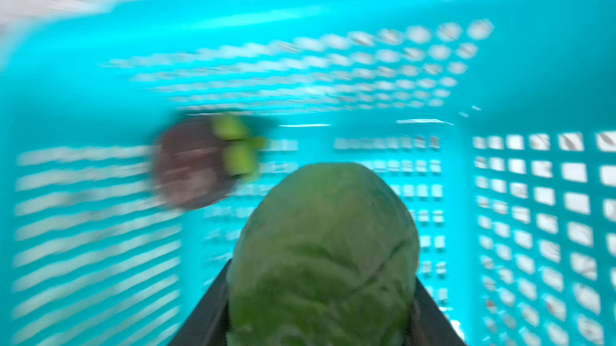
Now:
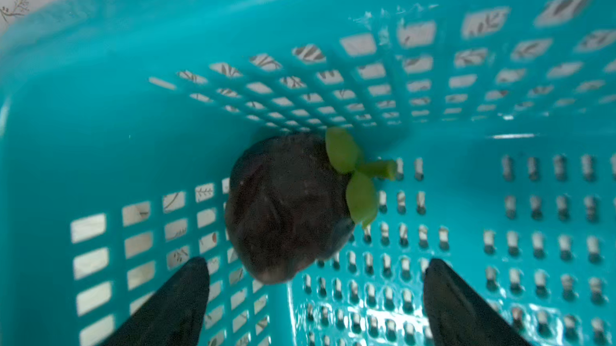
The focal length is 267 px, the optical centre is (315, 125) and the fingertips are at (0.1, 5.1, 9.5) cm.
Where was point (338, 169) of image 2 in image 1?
[224, 136]
